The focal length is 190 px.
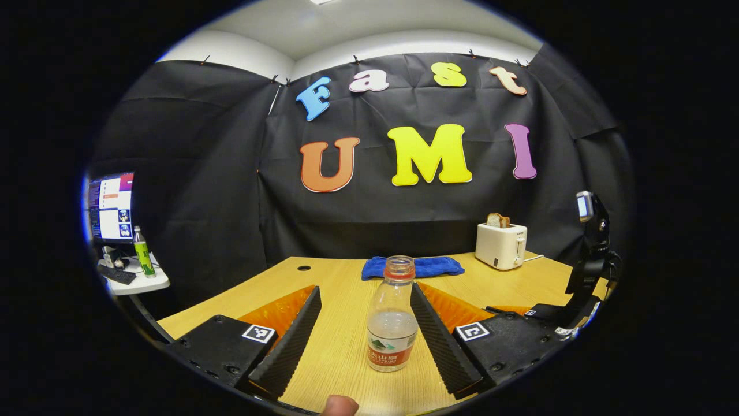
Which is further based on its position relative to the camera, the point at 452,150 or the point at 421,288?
the point at 452,150

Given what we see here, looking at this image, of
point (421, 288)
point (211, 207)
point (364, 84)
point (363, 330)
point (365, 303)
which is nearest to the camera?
point (421, 288)

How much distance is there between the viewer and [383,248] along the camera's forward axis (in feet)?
2.467

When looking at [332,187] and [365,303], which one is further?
[332,187]

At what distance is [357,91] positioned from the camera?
773mm

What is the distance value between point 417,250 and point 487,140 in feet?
2.122

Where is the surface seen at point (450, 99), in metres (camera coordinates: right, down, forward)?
(0.400, -0.632, 0.681)

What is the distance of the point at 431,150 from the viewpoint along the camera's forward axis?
0.707 m

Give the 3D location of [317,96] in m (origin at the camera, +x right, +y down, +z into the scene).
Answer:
(-0.288, -0.748, 0.824)

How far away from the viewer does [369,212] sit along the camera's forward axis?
2.474 feet

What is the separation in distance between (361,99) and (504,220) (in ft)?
2.910

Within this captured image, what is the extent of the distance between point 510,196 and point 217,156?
1.340m

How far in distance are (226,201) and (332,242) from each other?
547 mm

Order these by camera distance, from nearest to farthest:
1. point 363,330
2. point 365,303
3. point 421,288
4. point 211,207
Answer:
point 421,288
point 363,330
point 365,303
point 211,207

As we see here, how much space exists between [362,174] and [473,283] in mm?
622

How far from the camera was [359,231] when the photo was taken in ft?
2.500

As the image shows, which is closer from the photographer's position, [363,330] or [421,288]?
[421,288]

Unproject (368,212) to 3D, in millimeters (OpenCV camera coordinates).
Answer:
(0, 2, 755)

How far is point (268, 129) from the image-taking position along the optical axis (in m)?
0.858

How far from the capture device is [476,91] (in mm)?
640

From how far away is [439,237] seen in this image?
709mm

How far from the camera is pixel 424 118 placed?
0.710m

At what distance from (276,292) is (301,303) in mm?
409
